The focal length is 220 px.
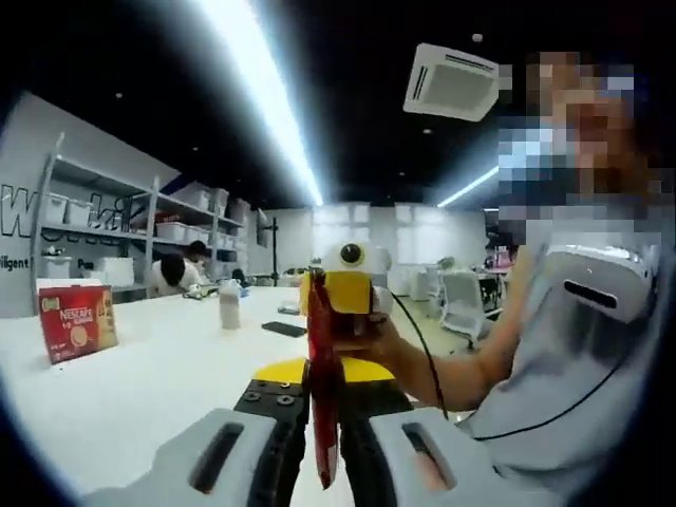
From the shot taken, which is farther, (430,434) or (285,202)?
(285,202)

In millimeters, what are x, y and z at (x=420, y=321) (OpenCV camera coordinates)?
(1450, 1049, 3263)

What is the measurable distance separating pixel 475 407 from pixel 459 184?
4789 millimetres

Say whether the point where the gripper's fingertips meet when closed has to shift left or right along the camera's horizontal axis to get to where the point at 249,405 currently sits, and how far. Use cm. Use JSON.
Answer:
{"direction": "left", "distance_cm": 2.5}

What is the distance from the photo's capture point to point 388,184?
4311 mm

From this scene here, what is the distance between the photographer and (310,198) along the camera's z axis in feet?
17.265

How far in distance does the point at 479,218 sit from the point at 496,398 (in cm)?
608.7

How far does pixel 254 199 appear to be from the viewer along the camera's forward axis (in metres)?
5.202

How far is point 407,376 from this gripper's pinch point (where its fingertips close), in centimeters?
18.0

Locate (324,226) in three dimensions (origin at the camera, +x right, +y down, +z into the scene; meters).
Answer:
(-0.136, -0.713, 5.374)

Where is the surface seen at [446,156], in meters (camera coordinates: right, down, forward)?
(1.812, -1.550, 2.902)

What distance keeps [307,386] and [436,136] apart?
3.180 metres

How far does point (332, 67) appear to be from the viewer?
1.439m

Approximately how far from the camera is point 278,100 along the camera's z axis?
1.780m

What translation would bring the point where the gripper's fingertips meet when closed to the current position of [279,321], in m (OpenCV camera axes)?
(-0.196, 0.205, 0.705)

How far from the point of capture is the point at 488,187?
378.9 centimetres

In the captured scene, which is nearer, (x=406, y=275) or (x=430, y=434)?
(x=430, y=434)

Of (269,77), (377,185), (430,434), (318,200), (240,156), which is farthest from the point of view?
(318,200)

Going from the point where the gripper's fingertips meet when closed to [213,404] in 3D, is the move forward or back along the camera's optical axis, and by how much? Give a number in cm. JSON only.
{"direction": "forward", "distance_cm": 14.1}

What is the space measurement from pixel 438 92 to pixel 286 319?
2169mm

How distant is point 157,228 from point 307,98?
2.562 m

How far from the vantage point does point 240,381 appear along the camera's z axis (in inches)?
14.01

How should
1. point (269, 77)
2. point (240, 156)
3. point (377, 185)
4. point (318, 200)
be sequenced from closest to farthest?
1. point (269, 77)
2. point (240, 156)
3. point (377, 185)
4. point (318, 200)

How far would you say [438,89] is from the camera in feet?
4.572

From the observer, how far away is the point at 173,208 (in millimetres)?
2662

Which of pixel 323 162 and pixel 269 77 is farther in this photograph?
pixel 323 162

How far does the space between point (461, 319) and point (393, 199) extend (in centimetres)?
405.4
